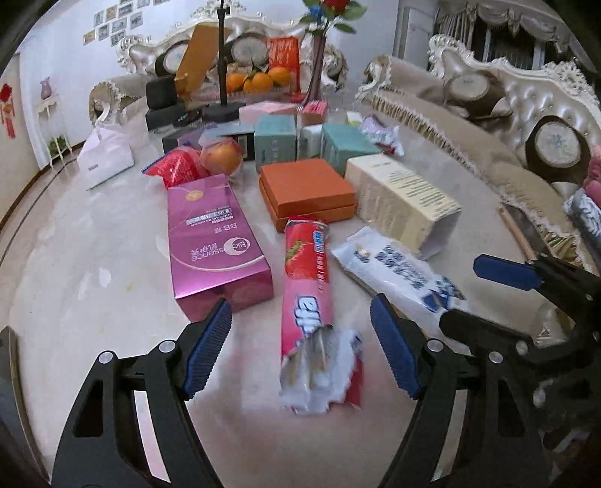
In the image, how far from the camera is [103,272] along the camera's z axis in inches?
5.66

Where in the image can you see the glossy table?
(94,263)

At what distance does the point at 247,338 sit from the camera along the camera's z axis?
12.5 cm

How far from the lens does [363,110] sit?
1.773 ft

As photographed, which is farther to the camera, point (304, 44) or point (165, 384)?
point (304, 44)

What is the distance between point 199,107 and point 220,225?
0.483 m

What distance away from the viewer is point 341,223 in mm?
200

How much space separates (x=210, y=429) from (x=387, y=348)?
9.9cm

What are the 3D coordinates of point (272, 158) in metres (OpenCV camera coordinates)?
(-0.030, -0.092, 0.240)

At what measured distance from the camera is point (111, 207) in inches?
8.10

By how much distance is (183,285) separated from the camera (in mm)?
114

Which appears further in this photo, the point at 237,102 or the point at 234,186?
the point at 237,102

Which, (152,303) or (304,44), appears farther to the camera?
(304,44)

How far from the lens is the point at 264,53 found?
4.115 ft

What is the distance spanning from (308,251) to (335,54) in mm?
1495

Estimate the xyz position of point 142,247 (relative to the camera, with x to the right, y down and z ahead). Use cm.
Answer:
(-13.7, 0.4, 16.7)

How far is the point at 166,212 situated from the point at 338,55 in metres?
1.469

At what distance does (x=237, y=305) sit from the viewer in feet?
0.433
